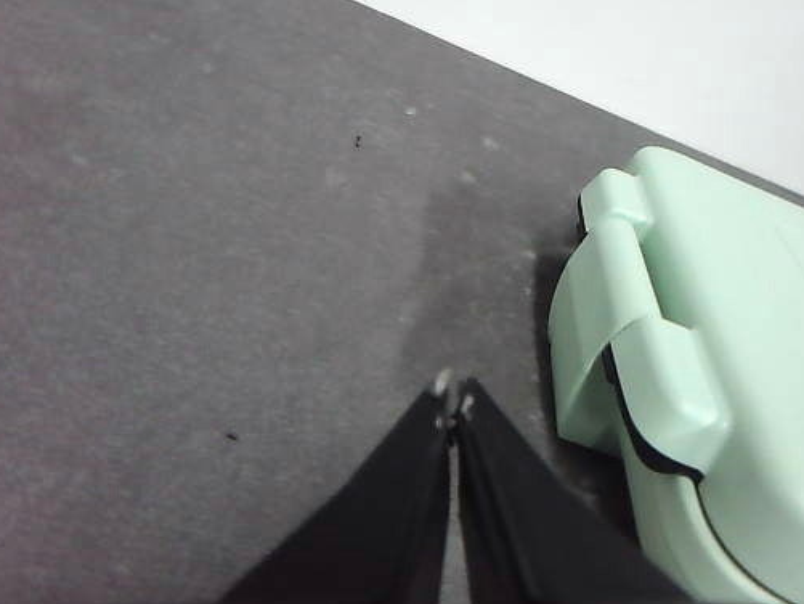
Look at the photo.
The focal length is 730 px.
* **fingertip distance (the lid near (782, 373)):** 17.4 centimetres
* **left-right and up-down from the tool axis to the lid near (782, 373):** right by 11.3 centimetres, down by 6.5 centimetres
